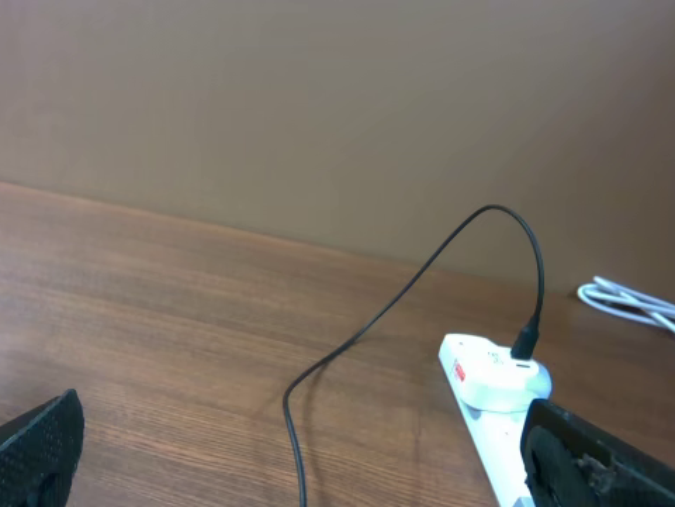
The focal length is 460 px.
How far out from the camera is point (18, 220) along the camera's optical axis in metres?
0.536

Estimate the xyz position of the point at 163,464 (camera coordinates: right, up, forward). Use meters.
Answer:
(-0.111, -0.134, 0.282)

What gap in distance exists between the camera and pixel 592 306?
614mm

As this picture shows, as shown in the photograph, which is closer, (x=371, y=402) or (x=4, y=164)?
(x=371, y=402)

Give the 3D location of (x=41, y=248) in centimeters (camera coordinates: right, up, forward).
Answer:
(-33.3, 0.6, 48.8)

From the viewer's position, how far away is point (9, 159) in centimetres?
62.0

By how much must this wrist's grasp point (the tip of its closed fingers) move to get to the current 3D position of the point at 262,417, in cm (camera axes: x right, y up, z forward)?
(-4.9, -8.6, 23.9)

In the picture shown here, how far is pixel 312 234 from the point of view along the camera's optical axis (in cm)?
63.5

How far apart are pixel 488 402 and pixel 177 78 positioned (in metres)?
0.504

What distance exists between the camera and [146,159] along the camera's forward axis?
0.606 m

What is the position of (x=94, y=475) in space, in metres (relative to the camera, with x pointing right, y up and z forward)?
(-0.147, -0.134, 0.265)

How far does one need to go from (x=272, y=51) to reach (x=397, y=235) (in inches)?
11.17

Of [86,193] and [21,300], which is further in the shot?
[86,193]

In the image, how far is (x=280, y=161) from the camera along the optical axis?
0.596 m

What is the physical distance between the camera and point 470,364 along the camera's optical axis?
14.09 inches

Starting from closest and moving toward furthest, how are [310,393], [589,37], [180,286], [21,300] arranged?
[310,393] < [21,300] < [180,286] < [589,37]

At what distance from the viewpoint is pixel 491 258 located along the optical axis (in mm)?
632

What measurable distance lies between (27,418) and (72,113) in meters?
0.635

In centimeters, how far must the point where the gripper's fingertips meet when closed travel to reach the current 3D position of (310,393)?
28.4

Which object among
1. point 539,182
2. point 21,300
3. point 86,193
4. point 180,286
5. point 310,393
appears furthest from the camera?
point 86,193

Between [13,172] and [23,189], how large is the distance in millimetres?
33

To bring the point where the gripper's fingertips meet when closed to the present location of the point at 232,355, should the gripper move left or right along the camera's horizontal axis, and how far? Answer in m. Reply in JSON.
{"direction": "left", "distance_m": 0.084}

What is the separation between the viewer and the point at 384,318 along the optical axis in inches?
19.40

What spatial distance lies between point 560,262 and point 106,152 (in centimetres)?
63.4

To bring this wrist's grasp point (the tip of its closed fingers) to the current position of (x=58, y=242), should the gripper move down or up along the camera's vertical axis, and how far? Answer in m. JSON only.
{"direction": "up", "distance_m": 0.047}

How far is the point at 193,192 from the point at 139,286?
0.203m
